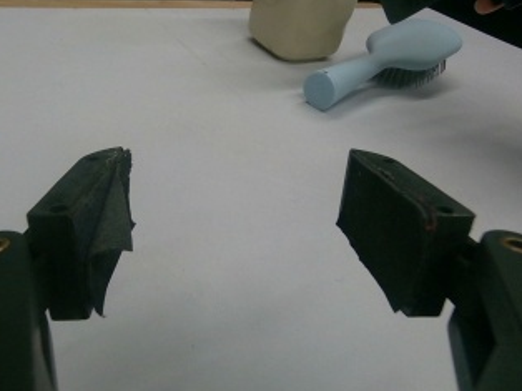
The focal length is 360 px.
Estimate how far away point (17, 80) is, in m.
0.26
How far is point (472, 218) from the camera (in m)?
0.07
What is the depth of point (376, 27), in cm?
50.5
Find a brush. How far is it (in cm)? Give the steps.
Pixel: (409, 45)
Opposite edges: (371, 33), (389, 85)
Span in the image = sqrt((389 - 371)^2 + (85 - 33)^2) = 55 px
Actual span: about 5.3 cm
Distance from the camera = focal length * actual span / span in the image = 360 * 5.3 / 55 = 34.7 cm
